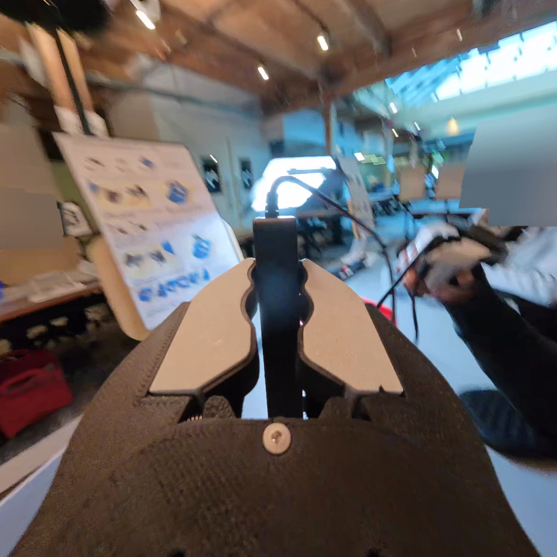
Q1. What's the z-distance of the point at <301, 370> from the camera? I need it in m. Reply in plain English.
A1. Maybe 0.073 m.

Q2. The red bag at <30, 389>: more than 0.6 m from the lens or not? Yes or no?
A2. Yes.

Q3. How far do you reckon the red bag at <30, 389> is from the white desk at <428, 336>? I need it in m. Reply in plain English.
A3. I get 1.964 m.

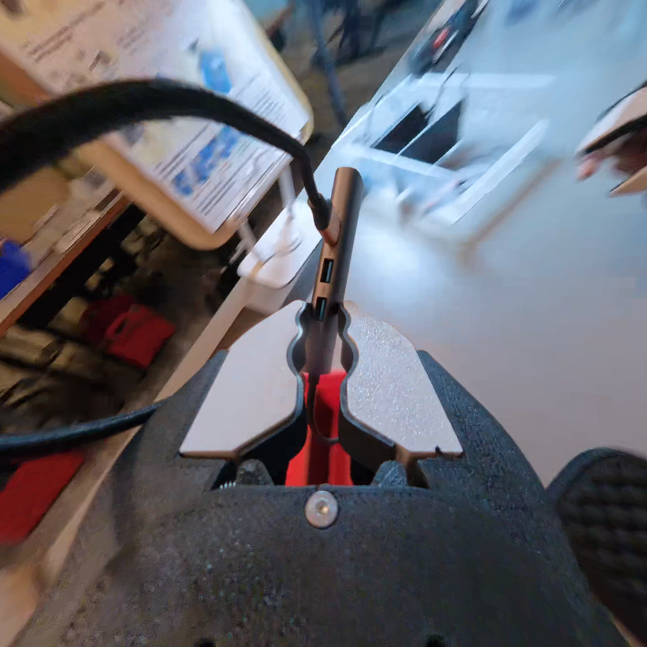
Q4. What's the z-distance of the grey table at <490, 315> from the camera? I need it in m. Reply in plain English.
A4. Maybe 0.376 m.

Q5. The hub at <341, 224>: more than 0.3 m from the lens or not? Yes or no?
A5. No.

Q6. How far do you reckon the grey table at <490, 315> is from the hub at <341, 224>? I need it in m. Reply in plain English.
A6. I get 0.334 m.

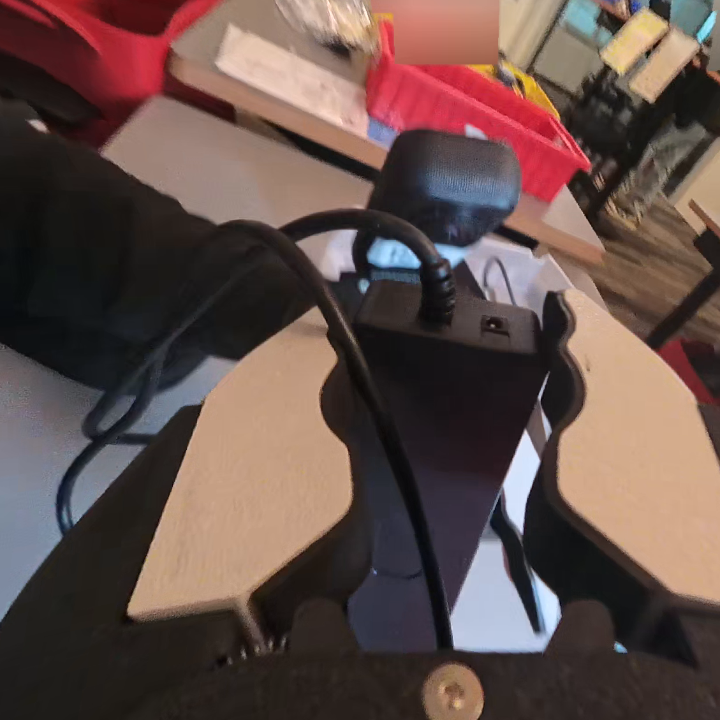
Q7. What's the z-distance of the point at <427, 356> from the camera? I need it in m. Reply in plain English.
A7. Maybe 0.122 m.

Q8. The point at <463, 481>: more than 0.08 m from the lens or not? Yes or no?
A8. Yes.

Q9. How far do you reckon the point at <219, 89> is from the point at <22, 497>? I need it in m. Reply in plain English.
A9. I get 0.602 m.

